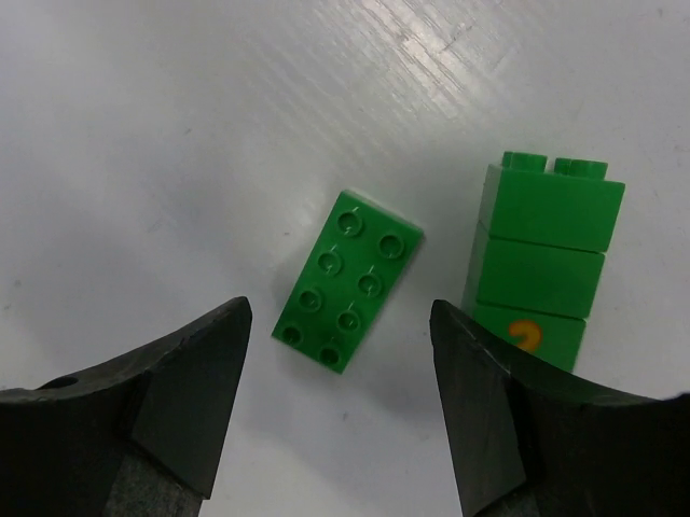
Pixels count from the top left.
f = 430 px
Please say distance from gripper finger tip until the green lego at (364, 245). Give it in centimetres.
2.4 cm, roughly.
